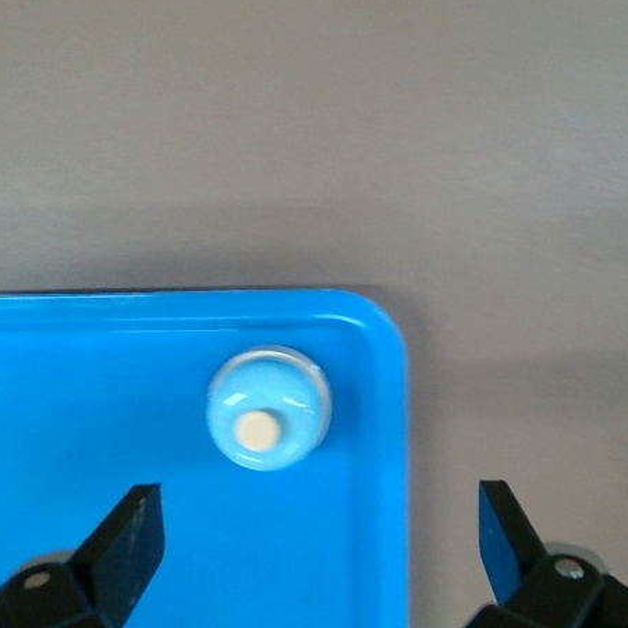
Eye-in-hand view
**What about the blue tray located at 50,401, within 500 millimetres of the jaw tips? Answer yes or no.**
Yes.

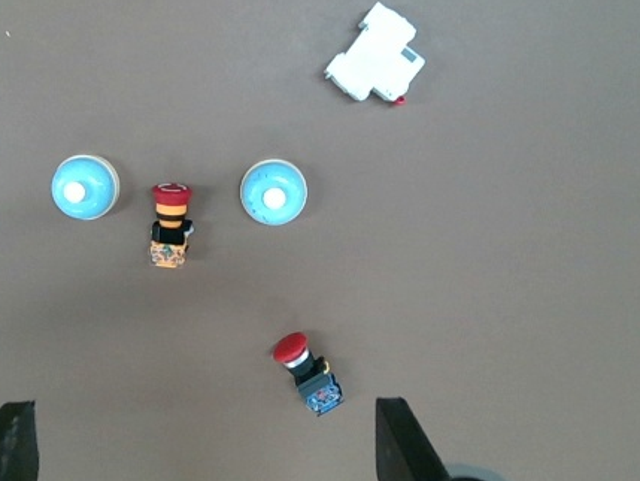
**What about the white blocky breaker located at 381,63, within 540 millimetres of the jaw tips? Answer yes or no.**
Yes.

